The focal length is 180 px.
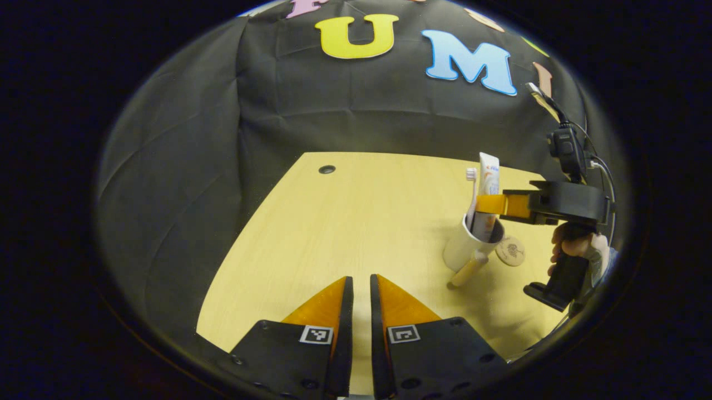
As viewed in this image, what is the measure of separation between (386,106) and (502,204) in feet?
1.932

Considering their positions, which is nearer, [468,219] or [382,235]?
[468,219]

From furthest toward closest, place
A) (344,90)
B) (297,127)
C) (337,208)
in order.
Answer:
(297,127) > (344,90) > (337,208)

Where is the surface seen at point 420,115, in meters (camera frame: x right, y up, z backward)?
(0.249, 0.379, -0.576)

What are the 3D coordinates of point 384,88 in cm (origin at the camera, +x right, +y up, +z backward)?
(10.3, 48.2, -52.7)

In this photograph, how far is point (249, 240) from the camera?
1.167 ft

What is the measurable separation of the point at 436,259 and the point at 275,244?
340 millimetres

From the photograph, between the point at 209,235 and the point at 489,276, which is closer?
the point at 489,276

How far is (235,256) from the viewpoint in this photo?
1.045ft

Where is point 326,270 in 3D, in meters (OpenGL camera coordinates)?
(-0.056, -0.145, -0.302)

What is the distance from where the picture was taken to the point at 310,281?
283 millimetres

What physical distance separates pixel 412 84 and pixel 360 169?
42.8 centimetres

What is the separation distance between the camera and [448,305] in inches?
8.88

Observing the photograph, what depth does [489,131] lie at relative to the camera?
52.7 centimetres

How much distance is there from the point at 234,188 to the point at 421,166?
0.863 metres

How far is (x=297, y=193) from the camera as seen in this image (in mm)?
492

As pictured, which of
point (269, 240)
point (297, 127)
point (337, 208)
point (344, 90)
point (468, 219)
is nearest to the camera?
point (468, 219)

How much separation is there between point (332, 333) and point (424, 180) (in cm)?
52.7

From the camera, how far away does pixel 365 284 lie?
27.8cm

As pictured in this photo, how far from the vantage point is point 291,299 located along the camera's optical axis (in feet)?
0.825

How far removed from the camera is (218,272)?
0.912 ft

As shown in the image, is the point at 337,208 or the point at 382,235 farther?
the point at 337,208
